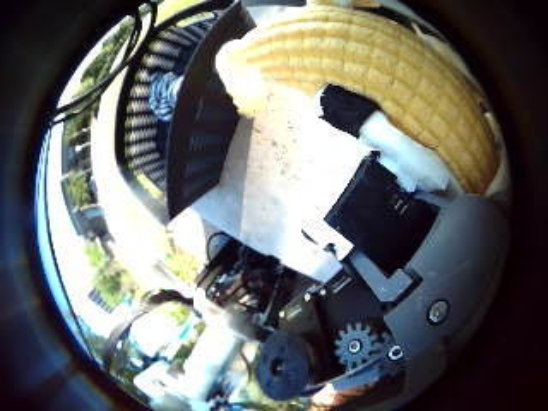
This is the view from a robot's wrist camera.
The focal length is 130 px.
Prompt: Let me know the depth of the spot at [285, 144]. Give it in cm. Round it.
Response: Looks like 21 centimeters.

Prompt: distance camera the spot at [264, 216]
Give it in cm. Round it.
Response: Its depth is about 29 centimeters.

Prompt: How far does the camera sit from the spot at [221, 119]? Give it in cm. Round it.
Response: Looks like 16 centimeters.

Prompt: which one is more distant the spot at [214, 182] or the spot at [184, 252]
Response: Probably the spot at [184, 252].

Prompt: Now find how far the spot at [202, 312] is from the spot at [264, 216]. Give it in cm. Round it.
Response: Somewhere around 34 centimeters.

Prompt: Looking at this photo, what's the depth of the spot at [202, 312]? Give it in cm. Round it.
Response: Somewhere near 27 centimeters.

